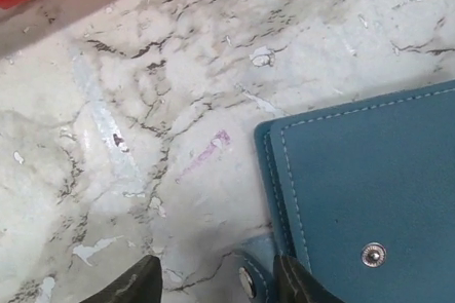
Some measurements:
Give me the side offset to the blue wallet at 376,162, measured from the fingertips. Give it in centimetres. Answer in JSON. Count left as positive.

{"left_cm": -5.5}

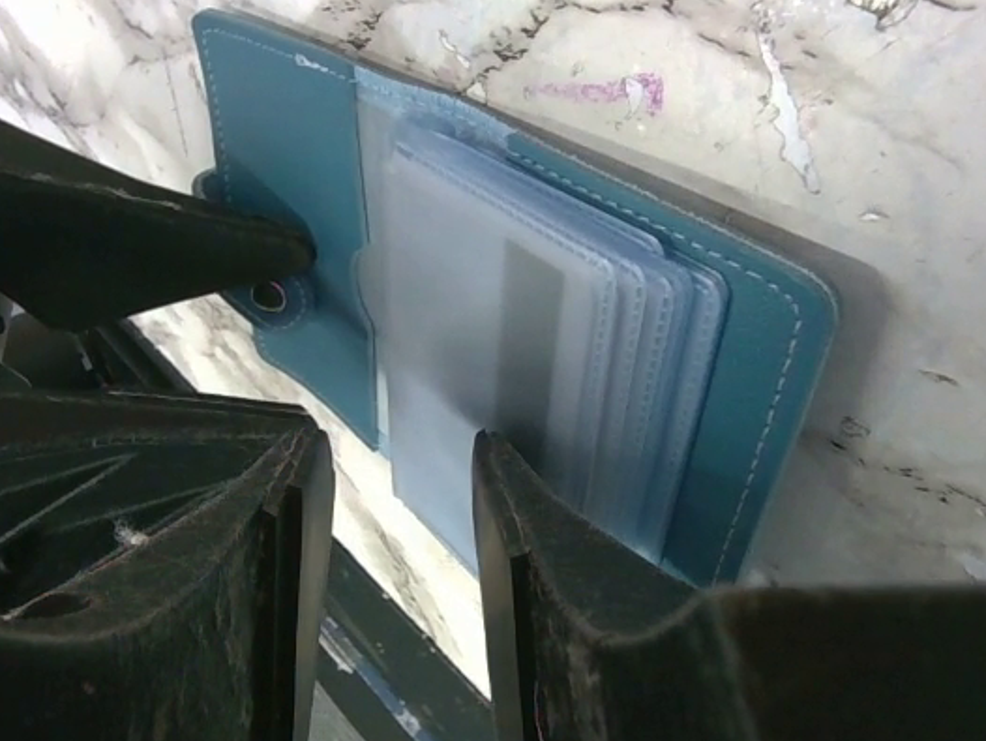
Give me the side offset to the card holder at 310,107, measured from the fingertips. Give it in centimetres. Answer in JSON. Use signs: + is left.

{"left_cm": 1.9}

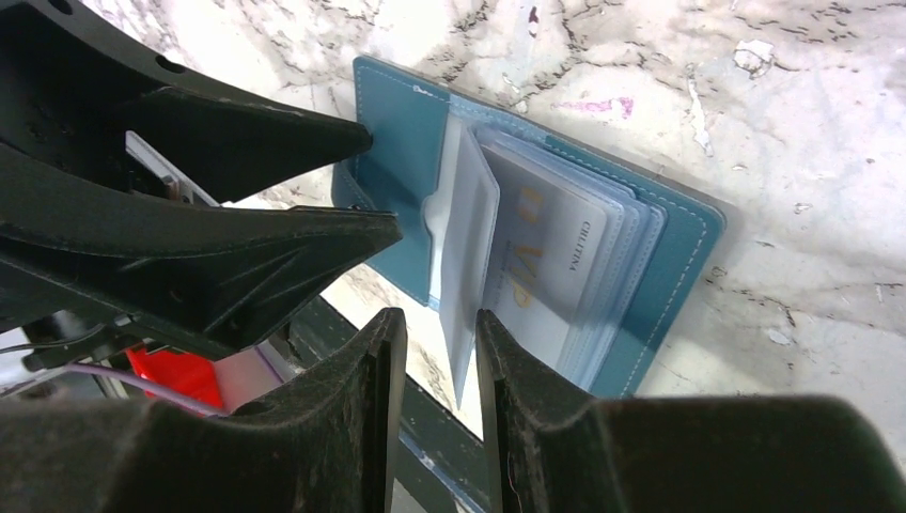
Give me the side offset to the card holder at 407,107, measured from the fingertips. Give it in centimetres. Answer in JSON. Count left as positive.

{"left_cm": 1.4}

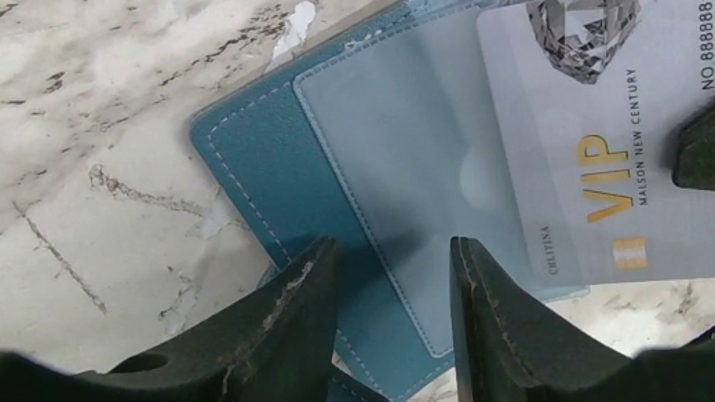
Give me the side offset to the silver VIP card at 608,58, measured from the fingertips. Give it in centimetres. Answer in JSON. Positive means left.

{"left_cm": -5.0}

